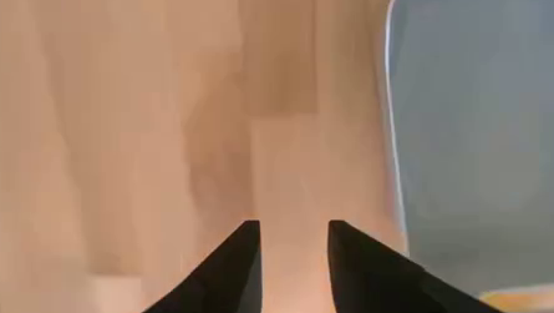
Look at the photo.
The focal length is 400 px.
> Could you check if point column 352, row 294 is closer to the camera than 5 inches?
Yes.
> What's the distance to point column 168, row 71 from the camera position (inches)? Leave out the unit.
11.1
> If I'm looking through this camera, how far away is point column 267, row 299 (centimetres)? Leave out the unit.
32.6
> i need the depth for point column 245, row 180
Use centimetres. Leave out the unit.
30.0
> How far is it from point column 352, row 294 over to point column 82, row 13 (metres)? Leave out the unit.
0.269
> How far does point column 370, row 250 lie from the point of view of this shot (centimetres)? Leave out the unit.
8.5
